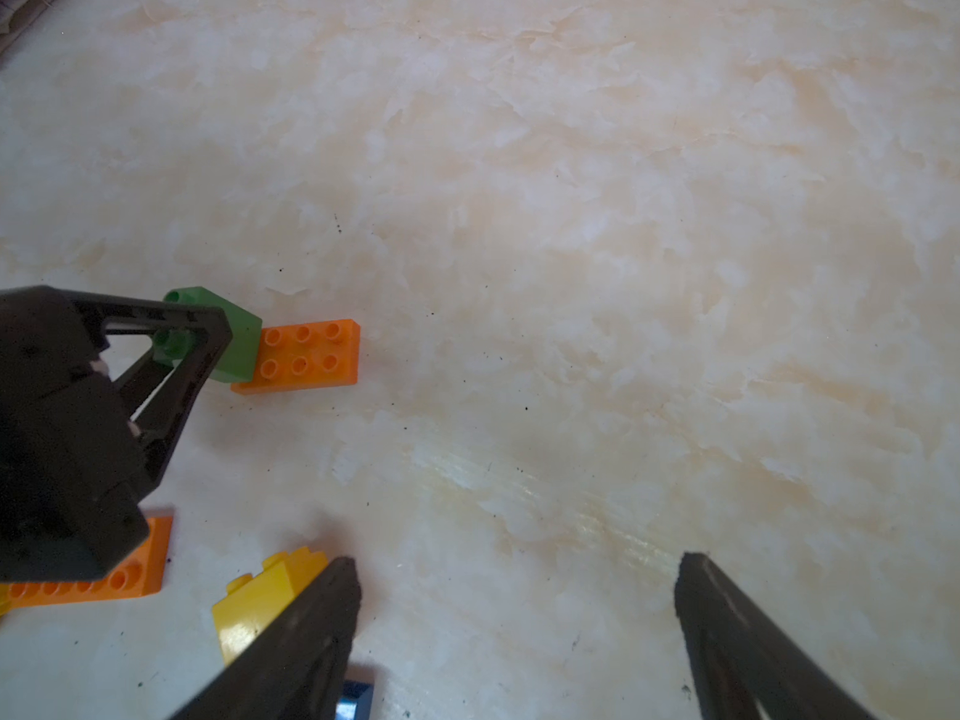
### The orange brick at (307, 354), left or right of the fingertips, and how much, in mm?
Left by 108 mm

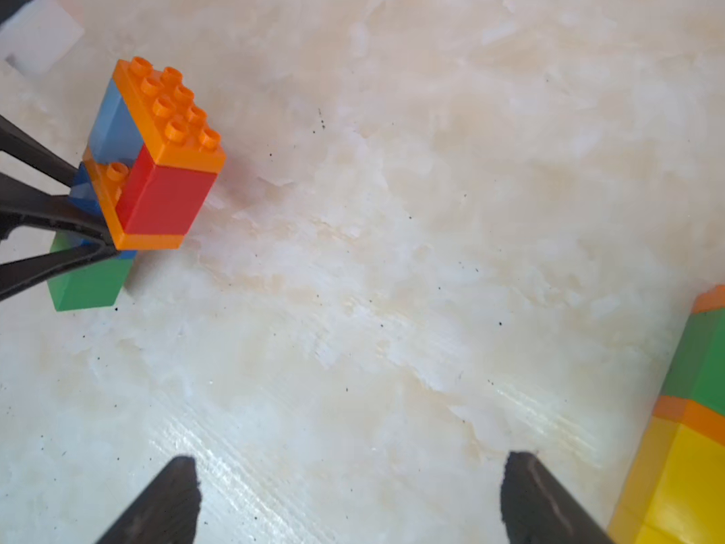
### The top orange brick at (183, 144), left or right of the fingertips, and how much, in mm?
Left by 72 mm

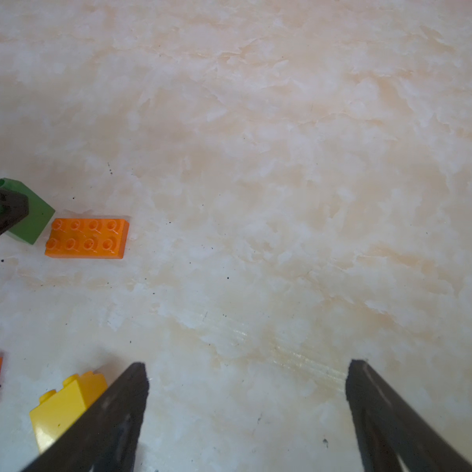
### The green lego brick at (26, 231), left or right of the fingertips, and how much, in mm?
Left by 168 mm

